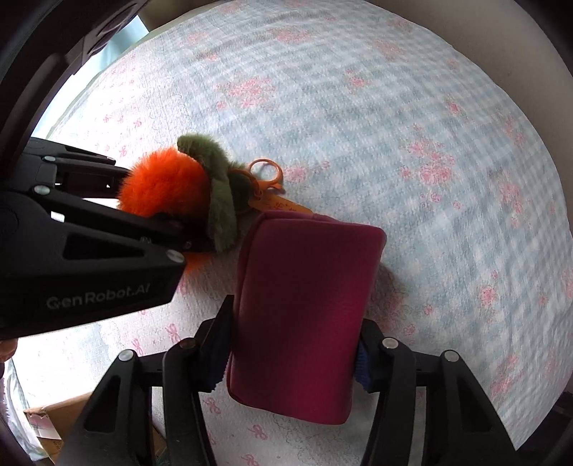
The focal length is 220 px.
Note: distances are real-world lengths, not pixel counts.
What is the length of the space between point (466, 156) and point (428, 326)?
138mm

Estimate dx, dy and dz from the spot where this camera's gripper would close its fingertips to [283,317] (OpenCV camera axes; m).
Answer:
(-0.003, -0.006, -0.040)

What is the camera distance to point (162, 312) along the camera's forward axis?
140 millimetres

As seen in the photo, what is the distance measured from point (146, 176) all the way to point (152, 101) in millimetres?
178

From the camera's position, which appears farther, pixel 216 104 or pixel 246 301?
pixel 216 104

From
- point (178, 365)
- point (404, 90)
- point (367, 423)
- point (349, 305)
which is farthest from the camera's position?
point (404, 90)

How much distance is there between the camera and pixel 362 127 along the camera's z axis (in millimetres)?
139

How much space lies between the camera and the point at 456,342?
107 millimetres

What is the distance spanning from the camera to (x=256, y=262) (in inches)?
3.79

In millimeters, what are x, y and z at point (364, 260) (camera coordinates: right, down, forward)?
(32, 6, 88)

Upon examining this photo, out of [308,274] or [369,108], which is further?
[369,108]

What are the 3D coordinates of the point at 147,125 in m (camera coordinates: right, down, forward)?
(-0.144, -0.124, 0.167)

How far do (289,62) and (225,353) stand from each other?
23.6 cm

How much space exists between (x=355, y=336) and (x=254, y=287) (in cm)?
4.9

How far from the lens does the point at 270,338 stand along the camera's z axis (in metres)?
0.088

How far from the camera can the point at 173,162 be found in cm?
8.5

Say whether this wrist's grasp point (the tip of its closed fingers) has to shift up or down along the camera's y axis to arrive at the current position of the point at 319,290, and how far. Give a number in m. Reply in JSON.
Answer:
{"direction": "up", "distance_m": 0.018}

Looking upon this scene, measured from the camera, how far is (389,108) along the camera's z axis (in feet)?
0.453

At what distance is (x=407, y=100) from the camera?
0.451 ft

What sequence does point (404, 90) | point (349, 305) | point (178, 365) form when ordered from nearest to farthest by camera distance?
point (178, 365)
point (349, 305)
point (404, 90)

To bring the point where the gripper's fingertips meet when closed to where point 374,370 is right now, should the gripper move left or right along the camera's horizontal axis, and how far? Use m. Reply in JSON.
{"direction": "right", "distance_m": 0.031}

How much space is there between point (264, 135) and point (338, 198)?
2.83 inches

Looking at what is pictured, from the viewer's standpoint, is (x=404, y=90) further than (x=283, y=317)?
Yes

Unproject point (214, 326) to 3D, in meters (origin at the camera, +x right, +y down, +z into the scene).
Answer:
(-0.031, 0.035, 0.088)

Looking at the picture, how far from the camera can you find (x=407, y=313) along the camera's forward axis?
11.8 centimetres

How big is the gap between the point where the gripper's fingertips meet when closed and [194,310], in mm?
65

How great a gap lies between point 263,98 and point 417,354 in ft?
0.650
